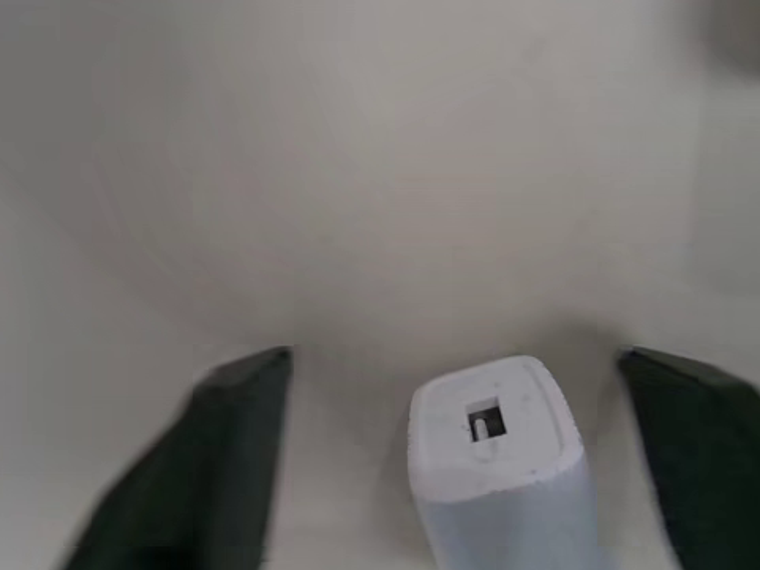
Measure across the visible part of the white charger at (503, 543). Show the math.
Real size ≈ 2.3 cm
Edge pixels: (436, 560), (595, 521)
Apparent size = √((595 - 436)² + (560 - 521)²) = 164 px
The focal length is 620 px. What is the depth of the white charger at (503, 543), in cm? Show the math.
Depth = focal length × real size / apparent size = 620 × 2.3 / 164 = 8.7 cm
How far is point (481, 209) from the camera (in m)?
0.09
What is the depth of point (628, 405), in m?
0.10
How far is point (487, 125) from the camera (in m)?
0.09
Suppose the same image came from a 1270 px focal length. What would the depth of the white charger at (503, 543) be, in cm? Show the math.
Depth = focal length × real size / apparent size = 1270 × 2.3 / 164 = 17.8 cm
